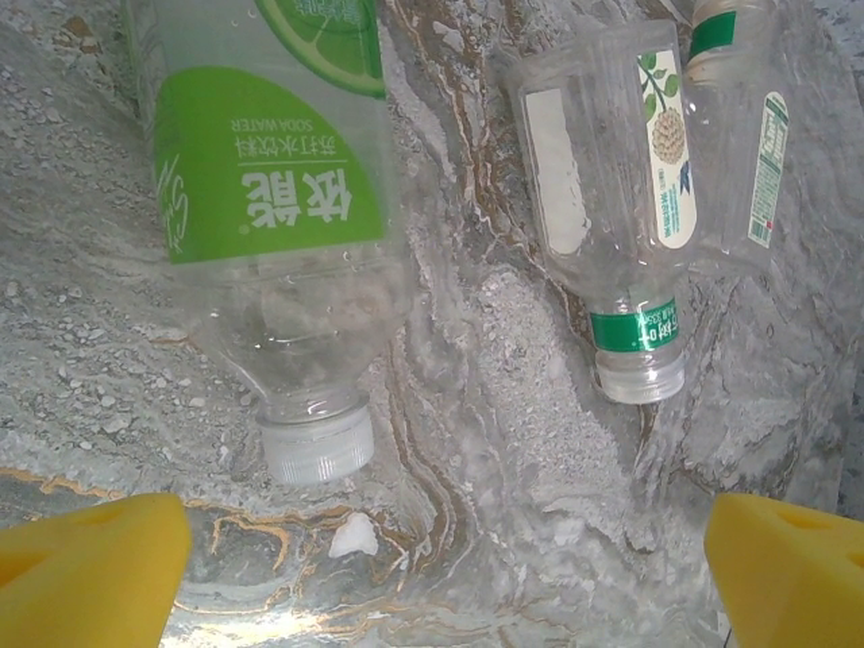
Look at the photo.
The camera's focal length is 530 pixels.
Using the bottle located at (262, 93) as the baseline, is the small white scrap located at (355, 536) closer to the camera or farther from it?
Answer:
farther
Tell me: right or left, which direction moves the gripper away from the green-and-white label located at (775, 115)?
Answer:
left
quick one: does the green-and-white label located at (775, 115) move right or left to get to the bottle located at (262, 93)?
Answer:
left
Is the gripper positioned left of the small white scrap located at (355, 536)? (yes/no)
Answer:
no
Should the gripper move down or up in the image to stay away from the green-and-white label located at (775, 115)?
Answer:
down
vertically in the picture, does the small white scrap located at (355, 536) go down or up to reach the bottle located at (262, 93)?
Answer:
up
What depth direction, closer to the camera or farther from it, takes the green-and-white label located at (775, 115) to the bottle located at (262, 93)?
Answer:
closer
